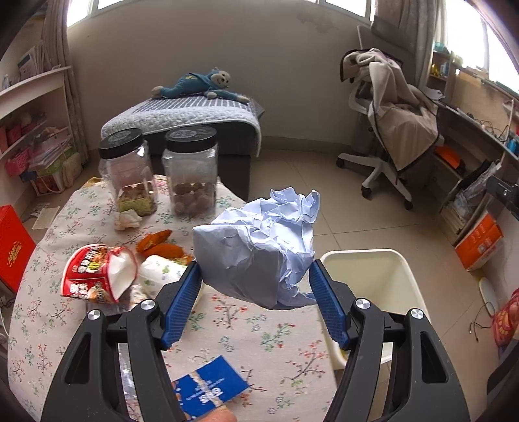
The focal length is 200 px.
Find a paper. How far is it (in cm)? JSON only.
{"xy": [255, 252], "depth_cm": 9.4}
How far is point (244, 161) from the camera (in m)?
0.654
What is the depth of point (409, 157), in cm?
68.3
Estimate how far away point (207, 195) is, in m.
0.369
